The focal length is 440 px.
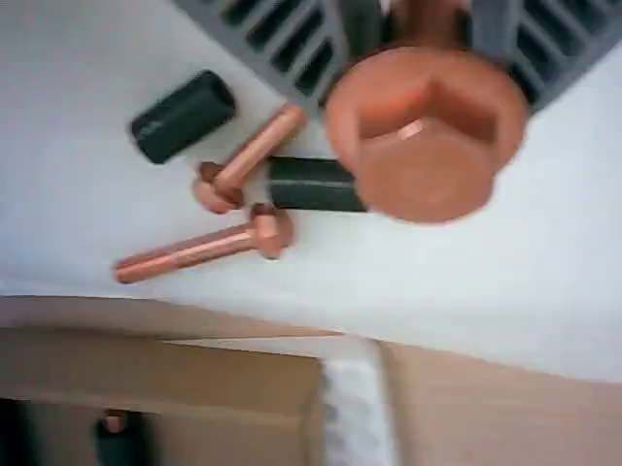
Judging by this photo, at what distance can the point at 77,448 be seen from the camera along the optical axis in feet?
0.81

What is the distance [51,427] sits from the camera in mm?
247

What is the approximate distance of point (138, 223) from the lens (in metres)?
0.25

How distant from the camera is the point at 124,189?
0.797ft

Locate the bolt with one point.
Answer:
[423,137]

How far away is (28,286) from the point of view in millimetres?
264

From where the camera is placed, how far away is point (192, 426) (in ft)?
0.83

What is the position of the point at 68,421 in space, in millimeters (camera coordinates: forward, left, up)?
(249, 130, -109)

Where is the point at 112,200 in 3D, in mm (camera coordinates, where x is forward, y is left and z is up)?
(246, 104, 15)

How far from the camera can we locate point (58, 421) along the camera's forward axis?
24.8 centimetres

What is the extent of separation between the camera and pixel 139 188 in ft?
0.79
